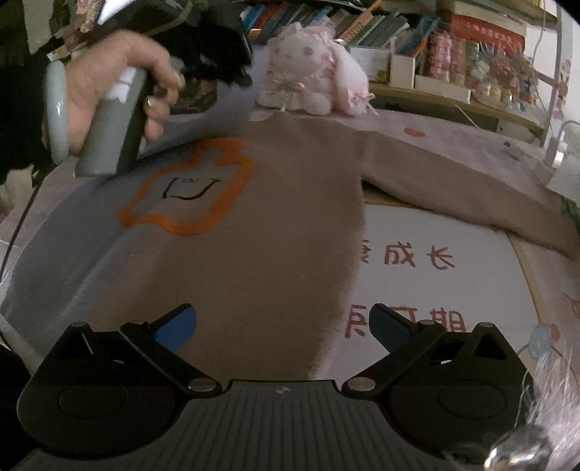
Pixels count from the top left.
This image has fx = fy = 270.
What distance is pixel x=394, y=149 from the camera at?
32.1 centimeters
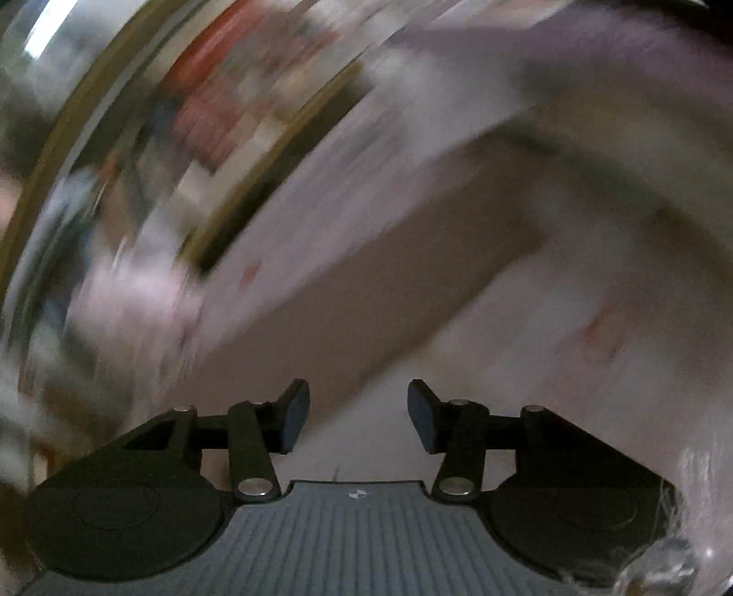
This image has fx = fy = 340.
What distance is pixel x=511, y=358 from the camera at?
16.1 centimeters
